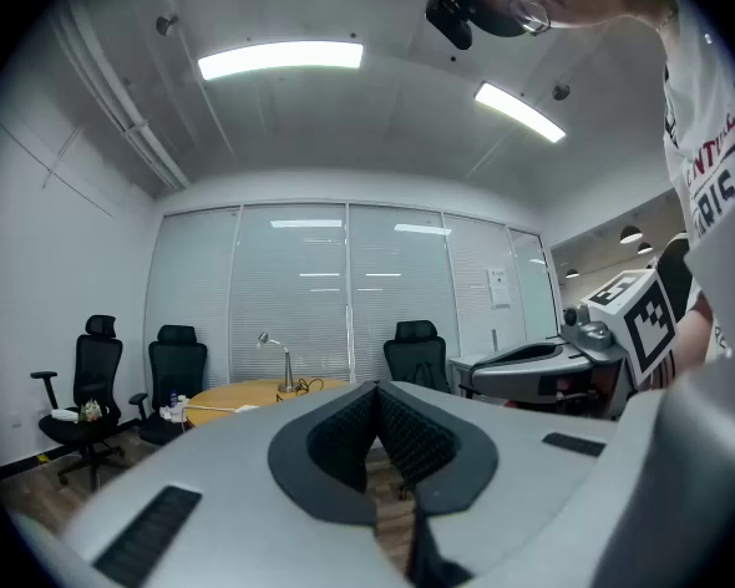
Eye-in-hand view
If you measured straight from pixel x=217, y=371 to pixel x=455, y=361 with a ruler, what would you get? Roughly is fine.
Answer:
Around 2.2 m
If you measured straight from pixel x=262, y=365 to pixel x=456, y=294 with a ruler, what would you get? Roughly is fine.
Answer:
Around 2.0 m
If you measured straight from pixel x=415, y=375 to pixel x=386, y=309 with a ruler, what would you get? Roughly is fine.
Answer:
Around 0.6 m
Say whether pixel x=262, y=365 sits closer to the lens than pixel x=456, y=294 does.
Answer:
Yes
how far away is pixel x=386, y=309 from the camera in this shot
Roughly is fine.
Answer:
Around 1.7 m
How far is pixel x=415, y=375 from me, looking through this camera? Roughly is fine.
Answer:
Around 1.3 m
If I'm looking through this camera, how far away is pixel x=455, y=361? Roughly is fine.
Answer:
Around 1.6 m
Say the depth of pixel x=345, y=292. Roughly is fine.
Answer:
Around 1.7 m
